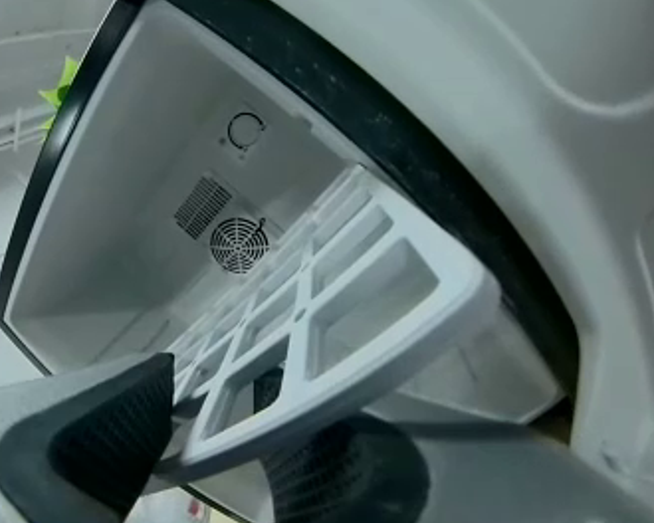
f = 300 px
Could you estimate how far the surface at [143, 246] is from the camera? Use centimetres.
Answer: 35.1 centimetres
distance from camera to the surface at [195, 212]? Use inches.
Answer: 13.3 inches
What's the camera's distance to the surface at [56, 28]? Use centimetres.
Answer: 162.3 centimetres
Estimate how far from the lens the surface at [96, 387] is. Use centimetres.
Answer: 6.3 centimetres
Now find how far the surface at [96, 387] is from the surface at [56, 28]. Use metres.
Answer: 3.841 metres
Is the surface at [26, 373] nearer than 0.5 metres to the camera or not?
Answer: No
